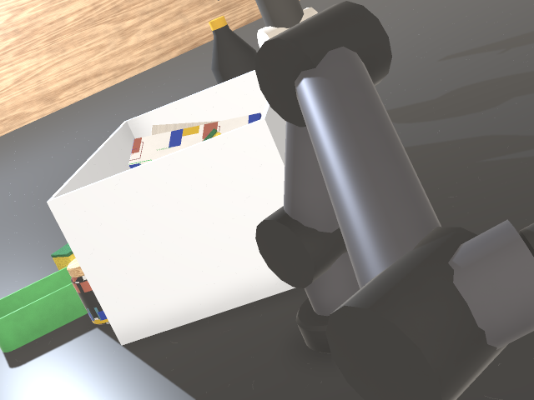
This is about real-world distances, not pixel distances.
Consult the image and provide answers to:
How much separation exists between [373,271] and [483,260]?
7.0cm

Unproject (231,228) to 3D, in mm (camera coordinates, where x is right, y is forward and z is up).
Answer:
(-45, 1036, -36)

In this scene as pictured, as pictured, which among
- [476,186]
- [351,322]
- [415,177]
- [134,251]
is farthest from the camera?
[476,186]

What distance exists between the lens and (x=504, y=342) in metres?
0.467

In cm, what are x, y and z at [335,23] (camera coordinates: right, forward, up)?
(5.8, 70.1, 15.0)

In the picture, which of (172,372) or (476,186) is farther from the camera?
(476,186)

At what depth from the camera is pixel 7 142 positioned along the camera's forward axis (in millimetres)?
3850

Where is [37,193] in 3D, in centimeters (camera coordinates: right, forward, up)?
(-66.0, 236.7, 1.8)

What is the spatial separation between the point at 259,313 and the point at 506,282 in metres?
0.602

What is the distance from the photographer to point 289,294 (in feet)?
3.429

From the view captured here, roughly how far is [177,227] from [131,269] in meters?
0.087

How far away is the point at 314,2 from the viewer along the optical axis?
164.82 inches

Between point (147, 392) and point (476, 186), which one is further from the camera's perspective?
point (476, 186)

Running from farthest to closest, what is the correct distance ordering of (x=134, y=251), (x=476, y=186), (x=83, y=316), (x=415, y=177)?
(x=83, y=316), (x=476, y=186), (x=134, y=251), (x=415, y=177)

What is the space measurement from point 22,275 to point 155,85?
209.2 centimetres

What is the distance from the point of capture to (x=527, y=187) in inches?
41.54

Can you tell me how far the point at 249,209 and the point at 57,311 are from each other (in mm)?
415

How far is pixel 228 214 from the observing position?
40.52 inches

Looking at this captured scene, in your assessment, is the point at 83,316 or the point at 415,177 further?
the point at 83,316

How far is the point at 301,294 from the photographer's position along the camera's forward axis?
1030 millimetres

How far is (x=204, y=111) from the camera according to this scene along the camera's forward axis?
4.572 ft

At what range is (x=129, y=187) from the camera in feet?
3.373

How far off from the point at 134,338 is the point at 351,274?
376 mm
